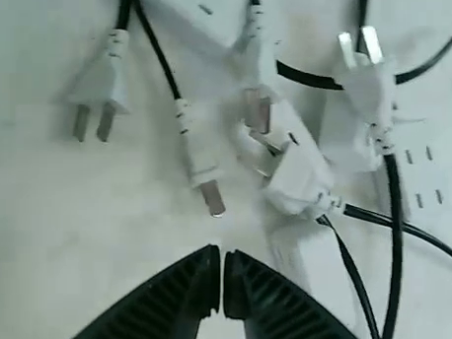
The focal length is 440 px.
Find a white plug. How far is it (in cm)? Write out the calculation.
Position in the image: (102, 86)
Edge pixels: (75, 86), (127, 85)
Apparent span = √((127 − 75)² + (86 − 85)²) = 52 px
Actual span ≈ 2.1 cm
Distance from the camera = focal length × actual span ÷ apparent span = 440 × 2.1 ÷ 52 = 17.8 cm
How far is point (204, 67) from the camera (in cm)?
20.6
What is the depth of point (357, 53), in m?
0.21
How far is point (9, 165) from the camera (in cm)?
18.0
